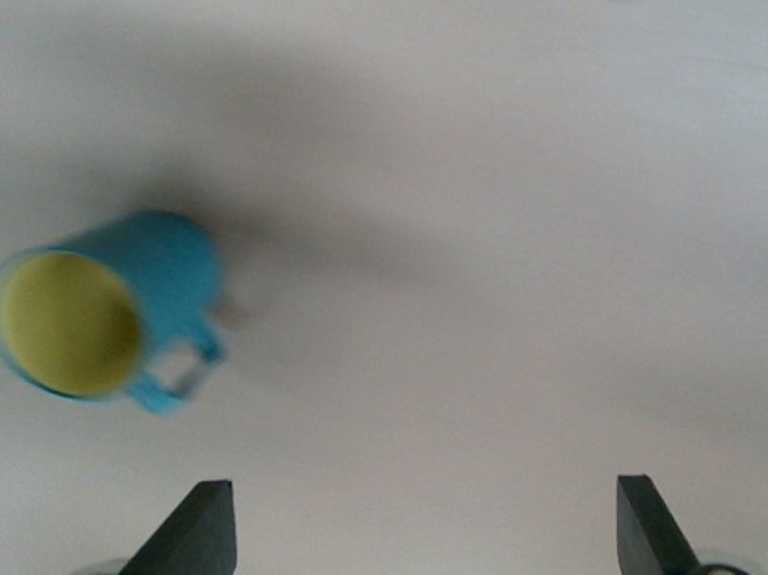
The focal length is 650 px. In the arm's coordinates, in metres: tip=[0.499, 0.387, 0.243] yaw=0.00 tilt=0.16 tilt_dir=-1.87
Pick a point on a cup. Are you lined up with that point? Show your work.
Cup: pixel (88, 307)
Where the gripper would land: (467, 243)
Offset right in the image ≈ -0.205 m
Offset up in the image ≈ -0.019 m
Image right, in the arm's axes = (cos(yaw), sin(yaw)) = (cos(0.00), sin(0.00)) = (1.000, 0.000)
Image up, in the arm's axes = (-sin(yaw), cos(yaw)) = (0.000, 1.000)
Move = offset right × image right + offset up × image up = -0.205 × (1.000, 0.000) + (-0.019) × (0.000, 1.000) = (-0.205, -0.019) m
Goal = tip + move = (0.499, 0.387) + (-0.205, -0.019) = (0.294, 0.368) m
Length of the move = √((-0.205)² + (-0.019)²) = 0.206 m
Lined up (within 0.02 m)? 0.206 ≥ 0.02, so no
